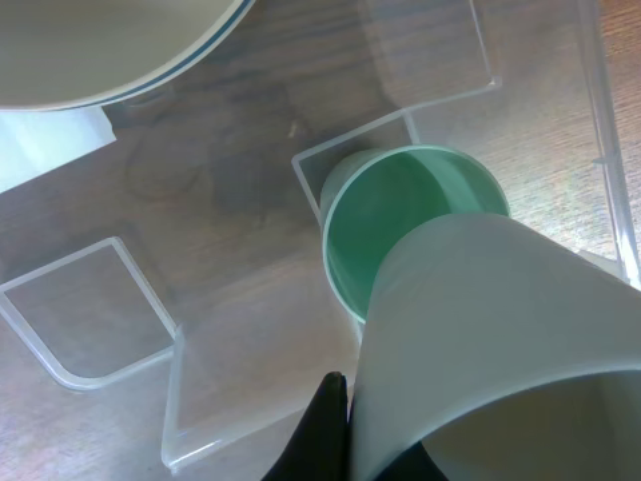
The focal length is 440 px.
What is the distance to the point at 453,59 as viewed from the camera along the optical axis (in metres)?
0.24

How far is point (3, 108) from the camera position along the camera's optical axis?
15.3 centimetres

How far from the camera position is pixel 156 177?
0.24 m

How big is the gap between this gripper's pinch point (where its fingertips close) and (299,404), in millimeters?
210

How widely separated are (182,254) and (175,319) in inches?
1.61

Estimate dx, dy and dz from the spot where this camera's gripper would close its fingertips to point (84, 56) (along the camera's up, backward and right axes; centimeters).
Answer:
(10.5, -8.1, -9.9)

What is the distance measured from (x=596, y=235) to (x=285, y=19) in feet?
0.80

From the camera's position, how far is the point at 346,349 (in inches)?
11.12

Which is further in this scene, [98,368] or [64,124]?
[98,368]

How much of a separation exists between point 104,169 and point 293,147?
0.10 meters

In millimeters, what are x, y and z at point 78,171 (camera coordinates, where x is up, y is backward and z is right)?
(35, -232, -123)

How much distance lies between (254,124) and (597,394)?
0.646 ft

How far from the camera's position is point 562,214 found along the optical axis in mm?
274

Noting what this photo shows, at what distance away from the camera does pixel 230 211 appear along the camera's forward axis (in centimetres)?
24.8

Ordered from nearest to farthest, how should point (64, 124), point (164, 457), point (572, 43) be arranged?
point (64, 124), point (572, 43), point (164, 457)

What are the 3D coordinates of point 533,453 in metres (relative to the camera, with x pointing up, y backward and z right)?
(-0.056, -0.109, 0.056)

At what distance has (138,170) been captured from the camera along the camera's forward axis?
9.27 inches

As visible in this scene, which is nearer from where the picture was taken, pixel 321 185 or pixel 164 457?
pixel 321 185

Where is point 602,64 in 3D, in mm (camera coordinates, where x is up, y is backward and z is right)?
(108, -249, 173)

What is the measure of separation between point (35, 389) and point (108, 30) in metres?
0.20

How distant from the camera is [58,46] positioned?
181 millimetres

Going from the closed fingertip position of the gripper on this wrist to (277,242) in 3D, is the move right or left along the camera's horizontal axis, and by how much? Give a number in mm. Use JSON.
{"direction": "left", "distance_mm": 32}

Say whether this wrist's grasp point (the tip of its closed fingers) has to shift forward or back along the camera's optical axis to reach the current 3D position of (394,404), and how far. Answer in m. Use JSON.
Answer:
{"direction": "back", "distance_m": 0.029}

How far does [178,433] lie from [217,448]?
0.090 ft

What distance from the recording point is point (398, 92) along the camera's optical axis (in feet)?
0.79

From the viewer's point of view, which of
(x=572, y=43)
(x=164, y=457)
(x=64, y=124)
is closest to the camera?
(x=64, y=124)

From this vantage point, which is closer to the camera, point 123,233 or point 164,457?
point 123,233
